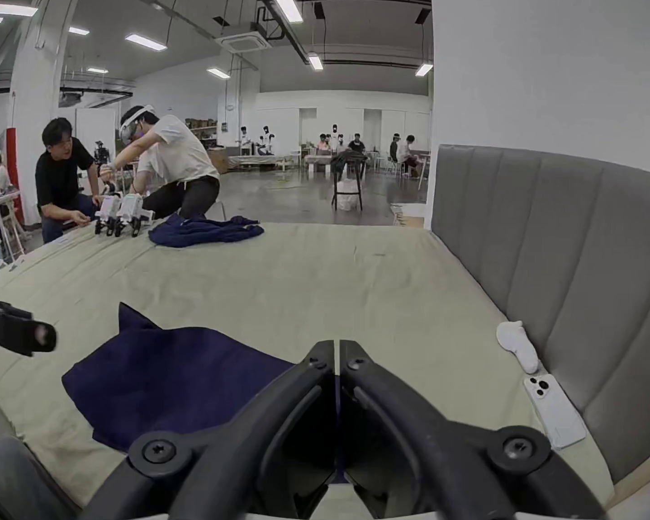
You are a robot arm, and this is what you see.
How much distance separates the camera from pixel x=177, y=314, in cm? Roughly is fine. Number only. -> 52
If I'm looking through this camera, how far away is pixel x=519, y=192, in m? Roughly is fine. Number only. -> 0.44
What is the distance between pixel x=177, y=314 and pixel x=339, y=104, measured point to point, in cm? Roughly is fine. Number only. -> 782
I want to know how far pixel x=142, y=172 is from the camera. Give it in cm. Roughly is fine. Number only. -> 124
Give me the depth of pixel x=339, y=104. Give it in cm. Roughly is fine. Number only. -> 670
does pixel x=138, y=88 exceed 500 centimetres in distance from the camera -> Yep
